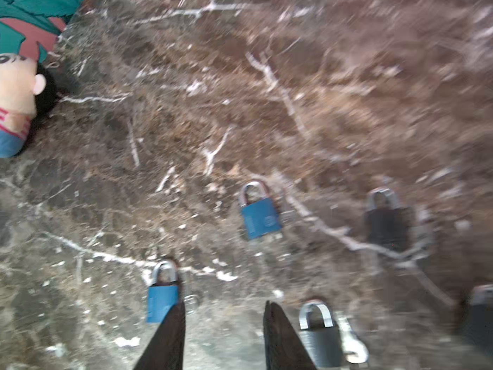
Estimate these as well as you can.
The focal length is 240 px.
- Which direction should the black padlock @ column 489, row 323 be nudged, left or right, to bring it sideways toward the metal shackle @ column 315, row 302 in the picture?
- left
- Would the NumPy slice img[:, img.shape[1] // 2:] include the black padlock @ column 489, row 323?
- yes
